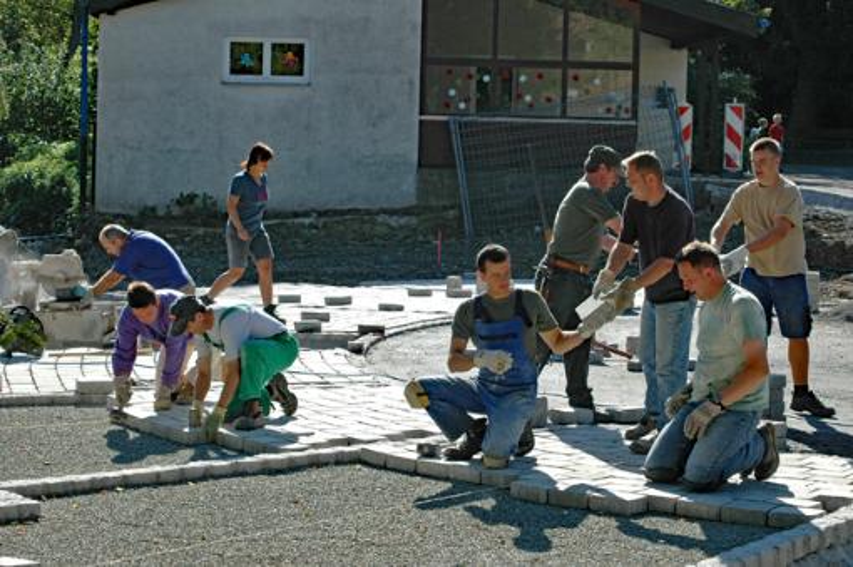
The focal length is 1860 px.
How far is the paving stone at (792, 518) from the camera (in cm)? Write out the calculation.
Opposite edges: (768, 513), (824, 513)
Actual span ≈ 26.4 cm
Span in pixels = 824 - 768 = 56 px
Distance = focal length * actual span / span in pixels = 1860 * 26.4 / 56 = 876.9 cm
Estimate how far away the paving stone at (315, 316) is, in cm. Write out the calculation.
Opposite edges: (300, 315), (330, 316)
Actual span ≈ 28.3 cm
Span in pixels = sqrt((330 - 300)^2 + (316 - 315)^2) = 30 px
Distance = focal length * actual span / span in pixels = 1860 * 28.3 / 30 = 1754.6 cm
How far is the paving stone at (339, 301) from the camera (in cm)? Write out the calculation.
Opposite edges: (324, 301), (352, 300)
Actual span ≈ 29.7 cm
Span in pixels = sqrt((352 - 324)^2 + (301 - 300)^2) = 28 px
Distance = focal length * actual span / span in pixels = 1860 * 29.7 / 28 = 1972.9 cm
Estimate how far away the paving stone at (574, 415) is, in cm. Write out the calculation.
Opposite edges: (548, 416), (594, 415)
Actual span ≈ 28.9 cm
Span in pixels = sqrt((594 - 548)^2 + (416 - 415)^2) = 46 px
Distance = focal length * actual span / span in pixels = 1860 * 28.9 / 46 = 1168.6 cm
